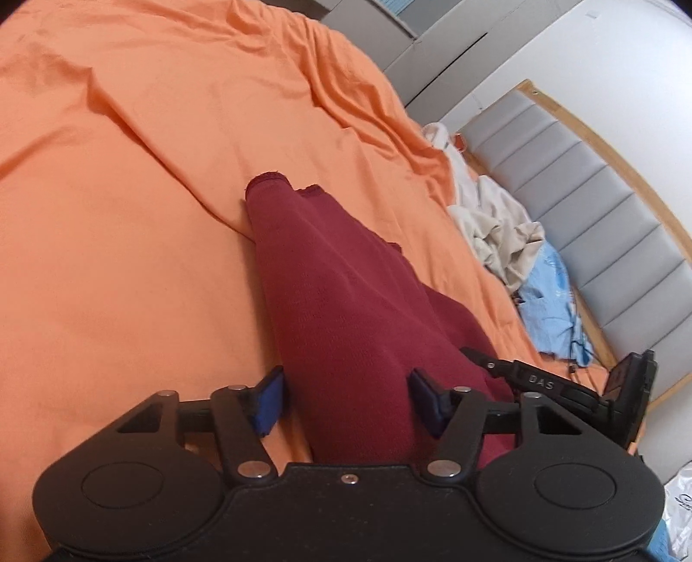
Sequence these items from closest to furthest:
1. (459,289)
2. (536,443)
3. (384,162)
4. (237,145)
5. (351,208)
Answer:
(536,443) → (237,145) → (351,208) → (459,289) → (384,162)

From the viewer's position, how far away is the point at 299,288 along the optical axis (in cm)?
16.2

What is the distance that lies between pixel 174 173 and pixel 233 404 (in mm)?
192

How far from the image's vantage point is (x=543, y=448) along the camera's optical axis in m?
0.06

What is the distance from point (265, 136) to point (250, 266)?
216 millimetres

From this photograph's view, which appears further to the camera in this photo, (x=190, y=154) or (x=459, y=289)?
(x=459, y=289)

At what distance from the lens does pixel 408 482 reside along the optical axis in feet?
0.18

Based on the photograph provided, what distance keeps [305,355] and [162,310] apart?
7.6 centimetres

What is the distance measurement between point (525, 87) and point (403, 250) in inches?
58.55

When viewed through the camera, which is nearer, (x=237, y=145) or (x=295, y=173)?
(x=237, y=145)

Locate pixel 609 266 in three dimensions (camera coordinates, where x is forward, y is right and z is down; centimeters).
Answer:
(83.1, 87.8, -10.8)

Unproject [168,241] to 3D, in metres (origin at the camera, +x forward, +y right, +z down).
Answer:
(0.168, -0.108, -0.034)

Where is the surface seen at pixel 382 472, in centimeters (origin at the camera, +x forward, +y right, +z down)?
(6.0, 0.7, 3.6)

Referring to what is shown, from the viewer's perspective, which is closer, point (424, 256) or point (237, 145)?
point (237, 145)

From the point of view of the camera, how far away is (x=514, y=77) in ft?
4.68

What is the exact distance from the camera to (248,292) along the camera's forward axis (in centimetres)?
19.2

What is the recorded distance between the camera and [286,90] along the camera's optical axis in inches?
19.47

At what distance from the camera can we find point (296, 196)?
217 millimetres

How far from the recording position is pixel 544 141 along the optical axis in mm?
1056

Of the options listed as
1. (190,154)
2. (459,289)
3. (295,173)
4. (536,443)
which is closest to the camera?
(536,443)

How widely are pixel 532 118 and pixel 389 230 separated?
1.25m

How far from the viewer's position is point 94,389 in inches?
3.80

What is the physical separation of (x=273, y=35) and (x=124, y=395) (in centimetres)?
74.0
